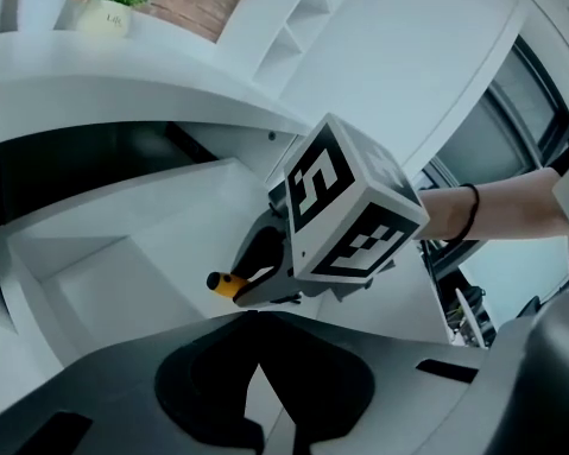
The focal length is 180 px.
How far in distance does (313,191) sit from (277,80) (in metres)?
0.93

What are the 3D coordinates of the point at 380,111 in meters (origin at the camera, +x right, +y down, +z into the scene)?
(0.583, -0.666, 0.899)

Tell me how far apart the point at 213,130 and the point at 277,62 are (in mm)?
704

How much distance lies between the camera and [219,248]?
0.26 meters

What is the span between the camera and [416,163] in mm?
969

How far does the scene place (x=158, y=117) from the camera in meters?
0.05

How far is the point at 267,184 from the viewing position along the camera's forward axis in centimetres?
34.0

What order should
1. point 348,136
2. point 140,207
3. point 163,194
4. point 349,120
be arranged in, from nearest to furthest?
point 348,136, point 140,207, point 163,194, point 349,120

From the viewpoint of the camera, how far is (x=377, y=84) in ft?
2.73

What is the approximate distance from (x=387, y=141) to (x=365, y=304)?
1.09 m

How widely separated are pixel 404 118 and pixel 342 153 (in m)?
1.21

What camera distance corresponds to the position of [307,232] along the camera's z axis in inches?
3.86

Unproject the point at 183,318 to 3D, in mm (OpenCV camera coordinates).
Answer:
(-107, 103, 165)

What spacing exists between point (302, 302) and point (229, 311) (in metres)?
0.13

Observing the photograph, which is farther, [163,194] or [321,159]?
[163,194]

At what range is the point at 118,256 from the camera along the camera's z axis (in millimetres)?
152

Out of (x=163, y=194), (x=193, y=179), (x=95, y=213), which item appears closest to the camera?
(x=95, y=213)

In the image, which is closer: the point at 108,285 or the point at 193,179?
the point at 108,285

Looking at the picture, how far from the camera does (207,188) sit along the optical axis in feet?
0.90

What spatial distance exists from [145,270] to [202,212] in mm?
139

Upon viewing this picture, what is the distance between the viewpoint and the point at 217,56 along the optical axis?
504 millimetres

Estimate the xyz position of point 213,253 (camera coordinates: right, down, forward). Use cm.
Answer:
(-10.3, 3.9, 24.7)

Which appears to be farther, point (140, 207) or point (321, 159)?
point (140, 207)
